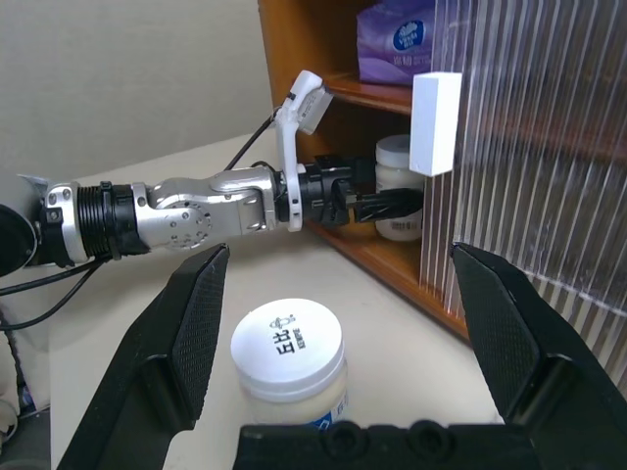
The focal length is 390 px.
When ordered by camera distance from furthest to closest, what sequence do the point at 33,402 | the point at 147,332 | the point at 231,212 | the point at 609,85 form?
1. the point at 33,402
2. the point at 231,212
3. the point at 609,85
4. the point at 147,332

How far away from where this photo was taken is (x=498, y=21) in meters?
0.180

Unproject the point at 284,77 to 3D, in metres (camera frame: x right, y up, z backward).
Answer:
(-0.022, 0.148, -0.364)

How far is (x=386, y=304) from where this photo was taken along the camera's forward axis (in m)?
0.325

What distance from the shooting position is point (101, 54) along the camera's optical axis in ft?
3.025

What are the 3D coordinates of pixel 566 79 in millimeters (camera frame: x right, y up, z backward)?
(112, 67, -164)

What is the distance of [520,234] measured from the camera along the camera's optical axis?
20.8 cm

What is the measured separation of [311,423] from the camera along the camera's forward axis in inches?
6.97

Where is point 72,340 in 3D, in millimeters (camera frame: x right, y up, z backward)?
(-200, -91, -324)

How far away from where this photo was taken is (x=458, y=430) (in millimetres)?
60

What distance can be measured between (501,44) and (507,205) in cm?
8.1

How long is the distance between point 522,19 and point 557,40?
0.019 meters

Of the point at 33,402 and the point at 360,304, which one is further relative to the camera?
the point at 33,402

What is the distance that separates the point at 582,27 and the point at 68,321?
0.413 meters

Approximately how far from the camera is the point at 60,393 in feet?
0.913

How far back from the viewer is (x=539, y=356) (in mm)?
66

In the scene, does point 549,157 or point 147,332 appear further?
point 549,157

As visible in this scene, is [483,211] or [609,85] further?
[483,211]

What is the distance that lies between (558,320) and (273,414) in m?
0.135

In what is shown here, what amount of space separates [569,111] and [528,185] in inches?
1.60

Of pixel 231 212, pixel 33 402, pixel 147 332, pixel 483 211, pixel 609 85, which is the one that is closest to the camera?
pixel 147 332

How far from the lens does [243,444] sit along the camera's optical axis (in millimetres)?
59
